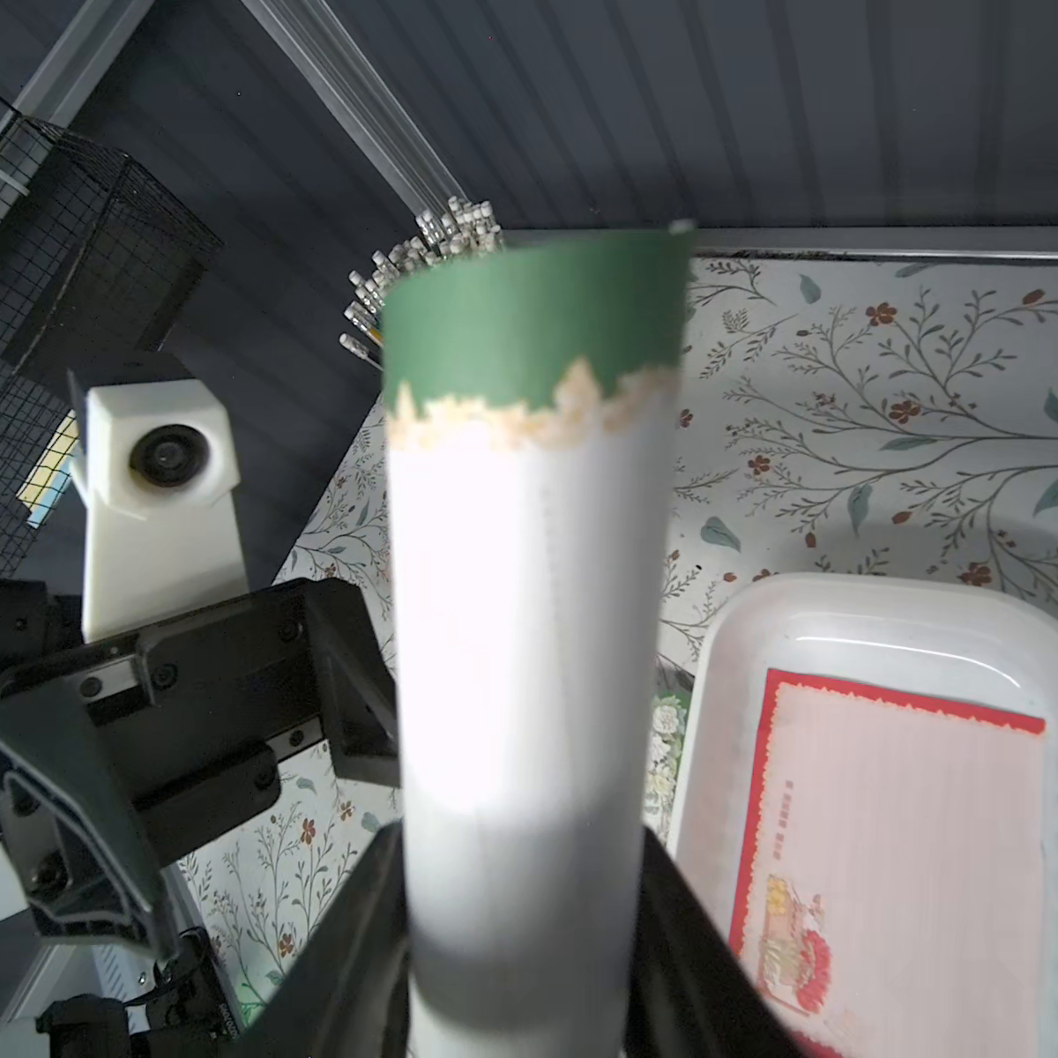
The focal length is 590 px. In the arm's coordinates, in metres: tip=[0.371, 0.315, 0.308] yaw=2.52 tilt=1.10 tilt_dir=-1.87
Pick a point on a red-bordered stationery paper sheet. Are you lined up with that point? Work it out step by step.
Red-bordered stationery paper sheet: pixel (890, 897)
Where the gripper would land if it went straight down: (818, 895)
Error right in the picture ≈ 0.033 m
Error up in the picture ≈ -0.001 m
Picture right, in the arm's axes = (cos(yaw), sin(yaw)) = (cos(2.52), sin(2.52)) = (-0.813, 0.582)
Picture up, in the arm's axes = (-sin(yaw), cos(yaw)) = (-0.582, -0.813)
Move = error right × picture right + error up × picture up = 0.033 × (-0.813, 0.582) + (-0.001) × (-0.582, -0.813) = (-0.026, 0.020) m
Goal = tip + move = (0.371, 0.315) + (-0.026, 0.020) = (0.345, 0.335) m
Length of the move = √((-0.026)² + 0.020²) = 0.033 m
Lined up (within 0.02 m)? 0.033 ≥ 0.02, so no
